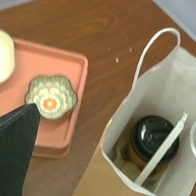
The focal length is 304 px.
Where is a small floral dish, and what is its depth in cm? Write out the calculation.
Location: (51, 96)
Opposite edges: (32, 78), (70, 110)
Size in pixels = √((70 - 32)² + (110 - 78)²) = 50 px
Physical size ≈ 9.9 cm
Depth = focal length × physical size / size in pixels = 304 × 9.9 / 50 = 60.2 cm
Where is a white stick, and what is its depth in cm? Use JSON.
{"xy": [161, 150], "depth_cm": 48.8}
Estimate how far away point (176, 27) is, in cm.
93.2
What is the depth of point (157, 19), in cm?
92.4
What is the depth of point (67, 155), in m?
0.581
